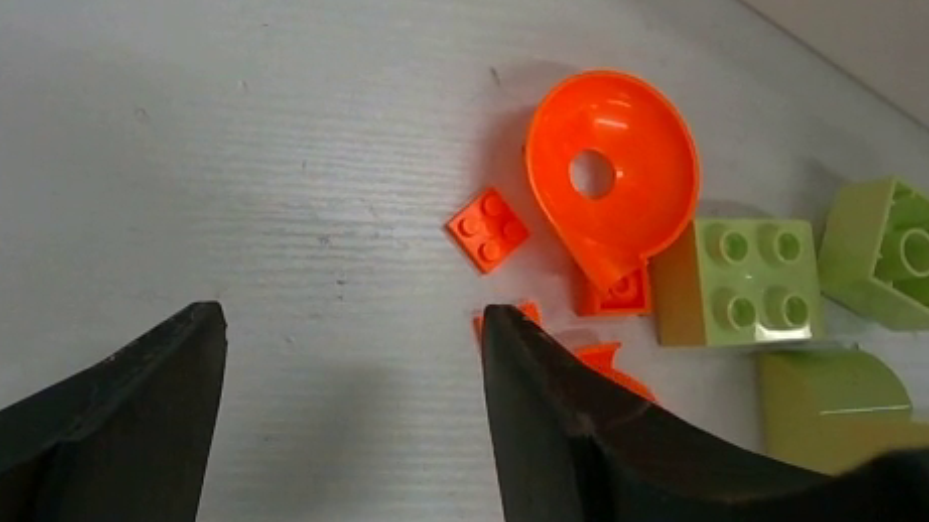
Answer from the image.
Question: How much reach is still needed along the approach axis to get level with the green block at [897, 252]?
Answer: 4.4 centimeters.

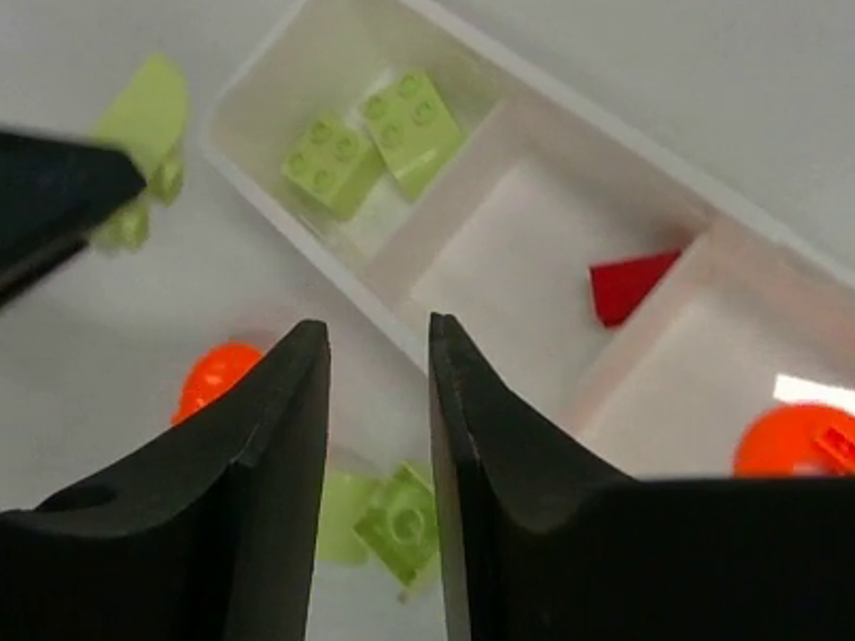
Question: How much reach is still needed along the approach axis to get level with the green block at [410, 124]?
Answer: 16.3 centimeters.

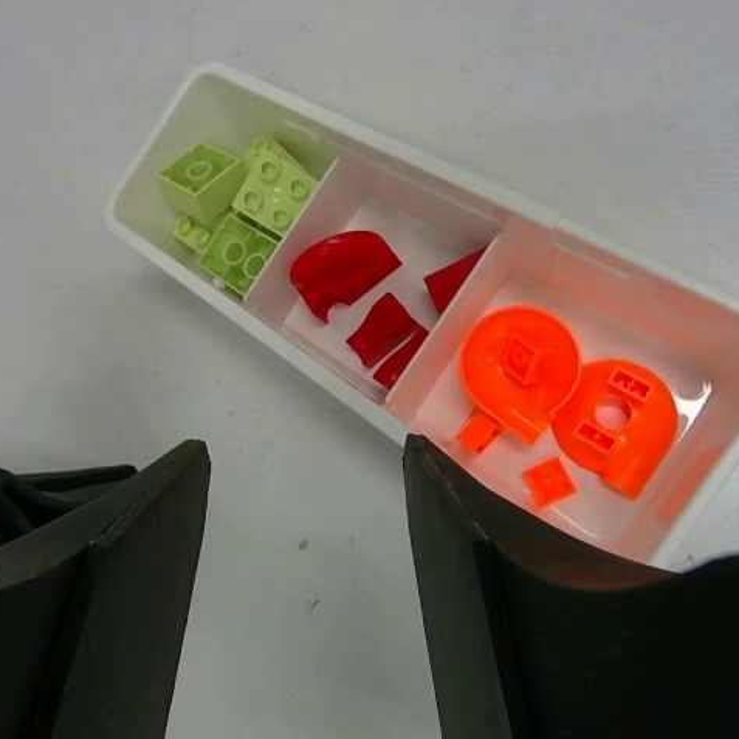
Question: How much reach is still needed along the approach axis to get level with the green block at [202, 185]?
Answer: 18.9 centimeters.

